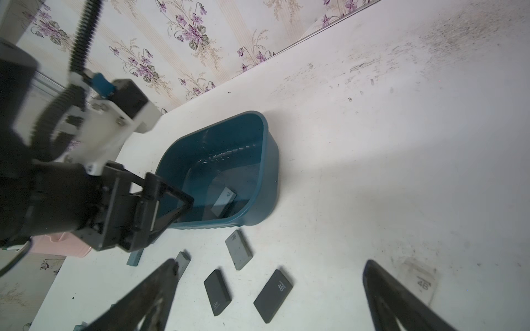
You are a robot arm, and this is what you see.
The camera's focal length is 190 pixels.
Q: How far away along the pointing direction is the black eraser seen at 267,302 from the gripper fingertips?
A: It's 62 mm.
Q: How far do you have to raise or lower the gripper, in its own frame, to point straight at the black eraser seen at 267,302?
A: The gripper should go 139 mm down.
